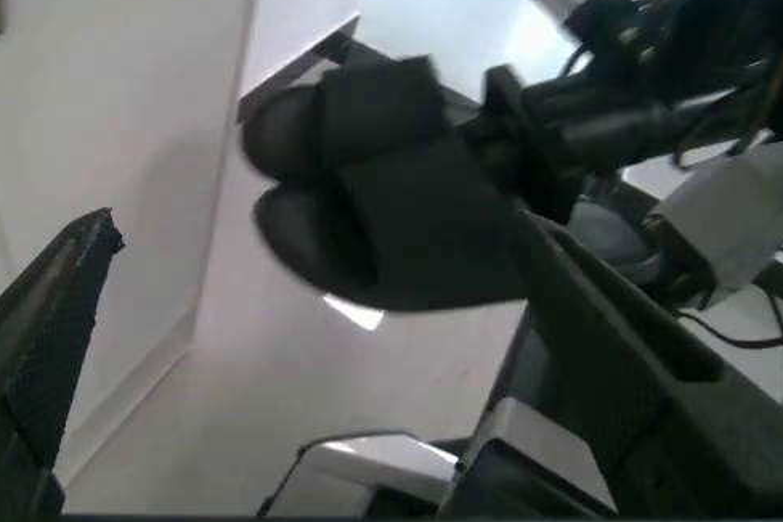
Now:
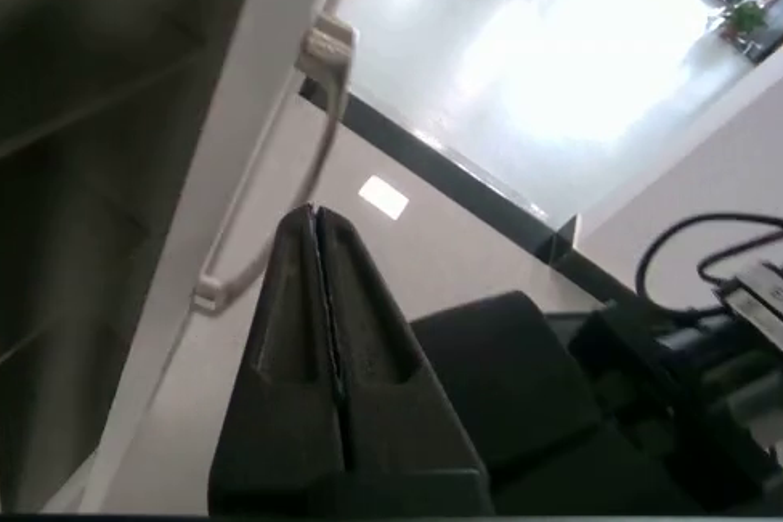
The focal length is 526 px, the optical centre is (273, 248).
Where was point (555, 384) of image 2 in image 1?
[441, 169]
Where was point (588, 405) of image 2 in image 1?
[468, 183]
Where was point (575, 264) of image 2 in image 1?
[621, 195]
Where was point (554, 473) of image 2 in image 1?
[441, 237]
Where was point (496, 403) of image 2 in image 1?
[391, 188]
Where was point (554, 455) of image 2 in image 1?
[441, 224]
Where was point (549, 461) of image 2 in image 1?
[437, 230]
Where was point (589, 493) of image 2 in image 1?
[469, 249]
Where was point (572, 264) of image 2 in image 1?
[617, 195]
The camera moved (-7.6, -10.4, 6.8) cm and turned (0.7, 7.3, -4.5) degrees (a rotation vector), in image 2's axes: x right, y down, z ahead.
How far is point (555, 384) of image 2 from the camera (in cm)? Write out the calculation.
In image 1: (441, 169)
Lens distortion: small
With the camera's turn undone = (441, 169) rotated by (-0.7, -7.3, 4.5) degrees = (375, 188)
Shift in y = 188 - 384 = -196 px
Pixels from centre = 188 - 248 = -60 px
Depth = (focal length × move down - pixels from centre × move ahead) / shift = (526 × (-10.4) - (-60) × 6.8) / (-196) = (-5470.4 - (-408)) / (-196) = -5062.4 / (-196) = 25.8 cm
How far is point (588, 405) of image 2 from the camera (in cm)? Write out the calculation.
In image 1: (468, 183)
Lens distortion: small
With the camera's turn undone = (468, 183) rotated by (-0.7, -7.3, 4.5) degrees = (399, 204)
Shift in y = 204 - 405 = -201 px
Pixels from centre = 204 - 248 = -44 px
Depth = (focal length × move down - pixels from centre × move ahead) / shift = (526 × (-10.4) - (-44) × 6.8) / (-201) = (-5470.4 - (-299.2)) / (-201) = -5171.2 / (-201) = 25.7 cm
